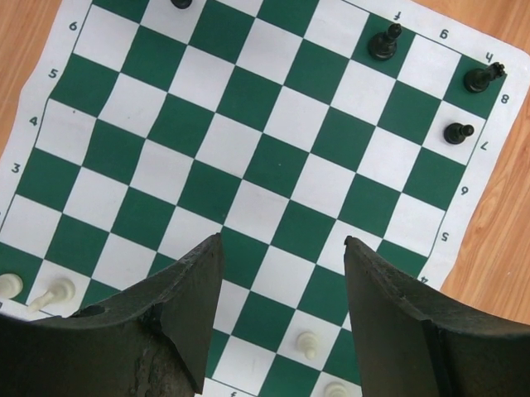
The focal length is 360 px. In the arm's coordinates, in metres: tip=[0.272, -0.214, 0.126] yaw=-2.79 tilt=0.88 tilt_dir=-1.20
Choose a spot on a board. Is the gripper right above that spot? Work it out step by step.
Board: pixel (215, 119)
Where the gripper would land: (287, 223)
Gap right in the image ≈ -0.053 m
Gap up in the image ≈ 0.075 m
Image right, in the arm's axes = (cos(yaw), sin(yaw)) = (cos(-2.79), sin(-2.79)) = (-0.939, -0.344)
Image up, in the arm's axes = (-sin(yaw), cos(yaw)) = (0.344, -0.939)
Move = gap right × image right + gap up × image up = -0.053 × (-0.939, -0.344) + 0.075 × (0.344, -0.939) = (0.076, -0.052) m
New position = tip + move = (0.272, -0.214) + (0.076, -0.052) = (0.348, -0.266) m
Distance to move = √(0.076² + (-0.052)²) = 0.092 m
Lined up (within 0.02 m)? 0.092 ≥ 0.02, so no
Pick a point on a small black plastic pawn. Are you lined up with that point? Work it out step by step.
Small black plastic pawn: pixel (457, 131)
Where the gripper would land: (287, 223)
Gap right in the image ≈ 0.120 m
Gap up in the image ≈ 0.068 m
Image right, in the arm's axes = (cos(yaw), sin(yaw)) = (cos(-2.79), sin(-2.79)) = (-0.939, -0.344)
Image up, in the arm's axes = (-sin(yaw), cos(yaw)) = (0.344, -0.939)
Move = gap right × image right + gap up × image up = 0.120 × (-0.939, -0.344) + 0.068 × (0.344, -0.939) = (-0.089, -0.105) m
New position = tip + move = (0.272, -0.214) + (-0.089, -0.105) = (0.183, -0.319) m
Distance to move = √((-0.089)² + (-0.105)²) = 0.138 m
Lined up (within 0.02 m)? 0.138 ≥ 0.02, so no
